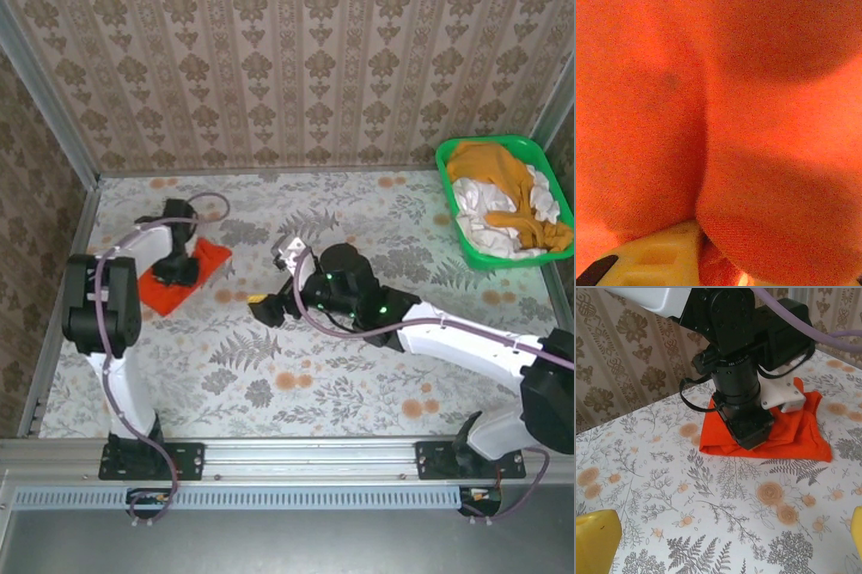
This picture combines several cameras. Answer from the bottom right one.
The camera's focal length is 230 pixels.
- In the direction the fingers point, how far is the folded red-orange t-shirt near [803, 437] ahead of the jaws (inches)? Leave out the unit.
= 11.4
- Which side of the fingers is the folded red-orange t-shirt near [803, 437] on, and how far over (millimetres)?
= right 122
